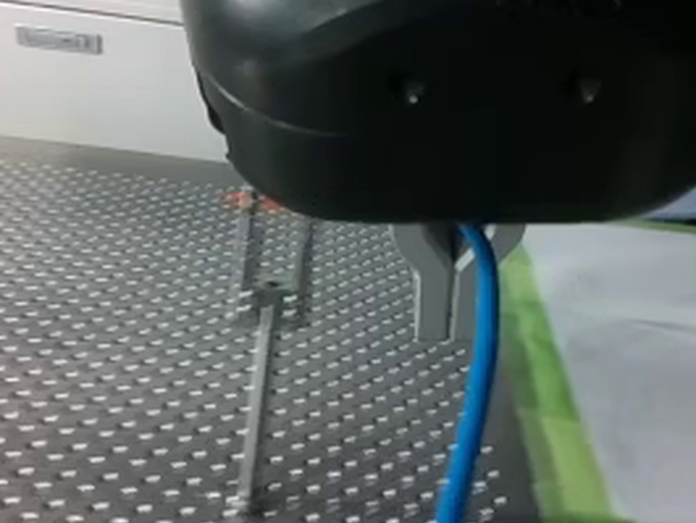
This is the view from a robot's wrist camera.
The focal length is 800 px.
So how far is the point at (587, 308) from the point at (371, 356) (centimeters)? Approximately 21 cm.
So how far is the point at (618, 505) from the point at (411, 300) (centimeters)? Approximately 22 cm.
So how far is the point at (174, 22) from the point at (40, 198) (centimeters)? Approximately 58 cm.
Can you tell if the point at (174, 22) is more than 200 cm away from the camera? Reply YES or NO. NO
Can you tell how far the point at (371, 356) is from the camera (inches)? Looks like 21 in.
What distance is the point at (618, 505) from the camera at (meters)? About 0.43 m from the camera.
